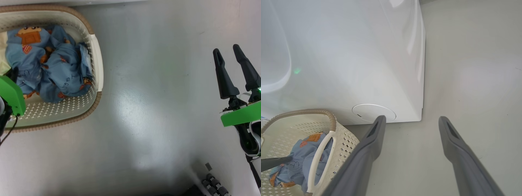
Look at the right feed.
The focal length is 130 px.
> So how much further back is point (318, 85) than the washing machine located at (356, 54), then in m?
0.081 m
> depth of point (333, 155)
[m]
0.275 m
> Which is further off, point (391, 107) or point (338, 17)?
point (391, 107)
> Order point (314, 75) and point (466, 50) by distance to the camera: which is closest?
point (314, 75)
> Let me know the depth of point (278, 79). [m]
0.297 m
